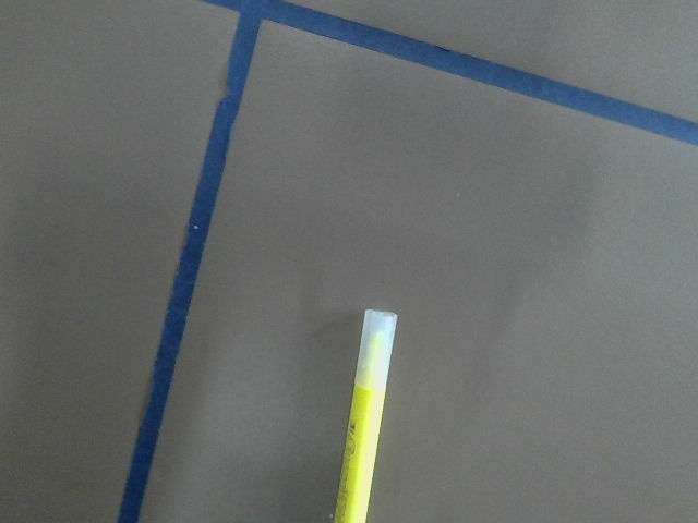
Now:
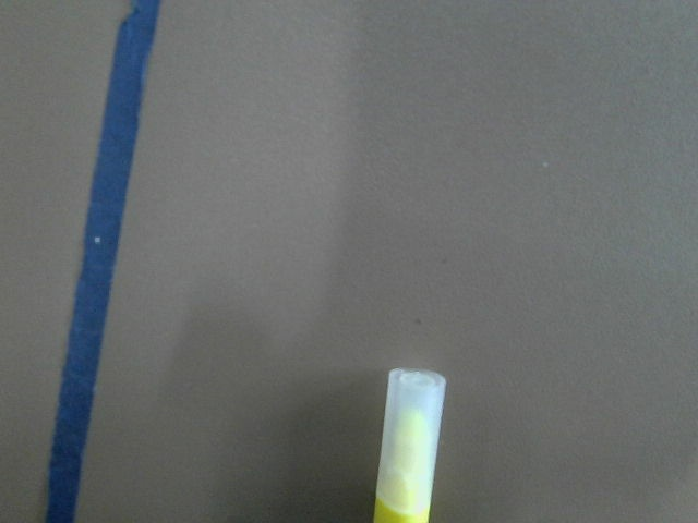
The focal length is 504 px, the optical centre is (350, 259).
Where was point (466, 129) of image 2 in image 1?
[414, 172]
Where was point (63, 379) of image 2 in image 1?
[168, 310]
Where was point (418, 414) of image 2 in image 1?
[381, 333]
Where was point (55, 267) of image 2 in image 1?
[168, 241]
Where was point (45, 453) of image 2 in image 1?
[153, 356]
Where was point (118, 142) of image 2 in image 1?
[211, 169]
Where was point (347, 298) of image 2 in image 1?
[342, 266]
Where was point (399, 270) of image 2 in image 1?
[373, 251]
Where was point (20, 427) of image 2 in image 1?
[138, 339]
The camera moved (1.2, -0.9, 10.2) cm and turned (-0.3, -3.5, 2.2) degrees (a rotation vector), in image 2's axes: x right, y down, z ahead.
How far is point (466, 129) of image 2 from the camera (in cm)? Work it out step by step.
Match in image 1: (414, 172)
Lens distortion: small
Corrected for the turn = (414, 172) rotated by (0.3, 3.5, -2.2) degrees = (442, 165)
Shift in y = 165 - 129 = 36 px
Pixels from centre = 165 - 259 = -94 px
Depth = (focal length * move down - pixels from centre * move ahead) / shift = (504 * (-0.9) - (-94) * 10.2) / 36 = (-453.6 - (-958.8)) / 36 = 505.2 / 36 = 14.0 cm
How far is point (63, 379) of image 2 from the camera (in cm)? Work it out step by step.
Match in image 1: (168, 310)
Lens distortion: small
Corrected for the turn = (168, 310) rotated by (0.3, 3.5, -2.2) degrees = (204, 313)
Shift in x = 204 - 63 = 141 px
Pixels from centre = 204 - 350 = -146 px
Depth = (focal length * move right - pixels from centre * move ahead) / shift = (504 * 1.2 - (-146) * 10.2) / 141 = (604.8 - (-1489.2)) / 141 = 2094 / 141 = 14.9 cm
